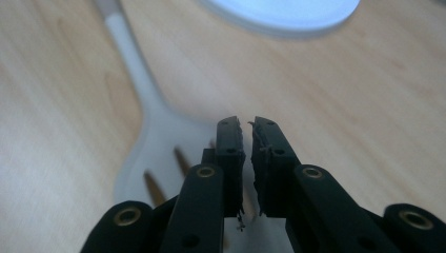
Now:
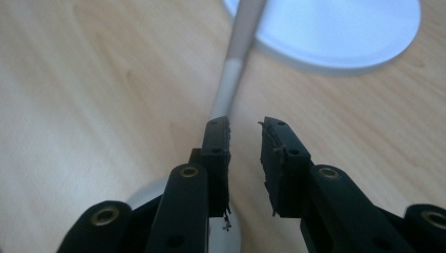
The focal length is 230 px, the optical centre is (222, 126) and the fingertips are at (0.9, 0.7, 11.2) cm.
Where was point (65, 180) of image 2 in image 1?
out of view
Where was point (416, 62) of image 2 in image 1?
[358, 29]
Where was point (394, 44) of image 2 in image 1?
[339, 11]
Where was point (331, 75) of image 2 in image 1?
[279, 35]
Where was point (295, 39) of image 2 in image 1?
out of view
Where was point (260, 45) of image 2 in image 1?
[207, 4]
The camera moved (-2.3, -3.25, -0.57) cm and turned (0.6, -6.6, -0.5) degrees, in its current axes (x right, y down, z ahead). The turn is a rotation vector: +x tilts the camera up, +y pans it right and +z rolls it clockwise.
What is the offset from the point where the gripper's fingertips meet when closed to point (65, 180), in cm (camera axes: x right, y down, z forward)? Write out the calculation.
In image 1: out of view, so can't triangulate
Estimated depth ≈ 15.4 cm
Right of the camera = (x - centre x) * depth / focal length = (65 - 222) * 15.4 / 230 = -10.5 cm
Down from the camera = (y - centre y) * depth / focal length = (180 - 126) * 15.4 / 230 = 3.6 cm
Offset = (right, down, depth) - fingertips = (-10.5, 3.6, 15.4) - (0.9, 0.7, 11.2) = (-11.4, 2.9, 4.2) cm
Between the fingers? no
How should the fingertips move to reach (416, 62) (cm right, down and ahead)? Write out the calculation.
In image 1: (358, 29)
Lens distortion: small
Corrected for the turn = (358, 29) rotated by (-0.6, 6.6, 0.5) degrees = (397, 26)
Disparity in y = 26 - 62 = -36 px
Pixels from centre = 26 - 126 = -100 px
Depth = (focal length * move down - pixels from centre * move ahead) / disparity = (230 * (-3.25) - (-100) * (-0.57)) / (-36) = (-747.5 - 57) / (-36) = -804.5 / (-36) = 22.3 cm
Right of the camera ≈ 19.0 cm
Down from the camera ≈ -6.3 cm
Offset = (right, down, depth) - fingertips = (19.0, -6.3, 22.3) - (0.9, 0.7, 11.2) = (18.1, -7.0, 11.1) cm
Between the fingers? no
